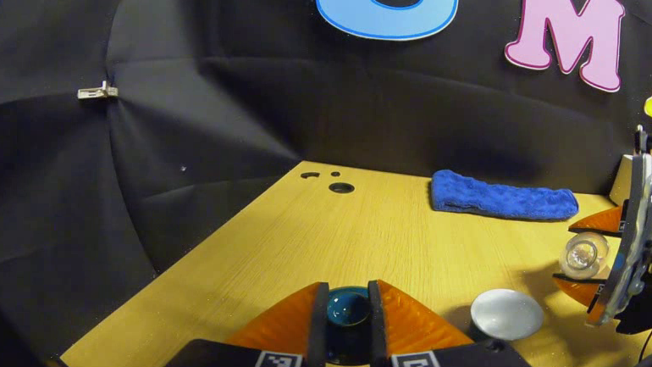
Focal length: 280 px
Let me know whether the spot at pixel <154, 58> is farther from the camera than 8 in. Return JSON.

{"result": true}

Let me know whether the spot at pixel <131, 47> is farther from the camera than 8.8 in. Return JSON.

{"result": true}

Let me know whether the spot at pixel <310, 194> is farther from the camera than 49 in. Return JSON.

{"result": false}

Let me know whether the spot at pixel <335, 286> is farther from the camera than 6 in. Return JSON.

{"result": true}

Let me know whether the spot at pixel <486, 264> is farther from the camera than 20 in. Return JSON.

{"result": false}

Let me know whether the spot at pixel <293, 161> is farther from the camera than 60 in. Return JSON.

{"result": false}

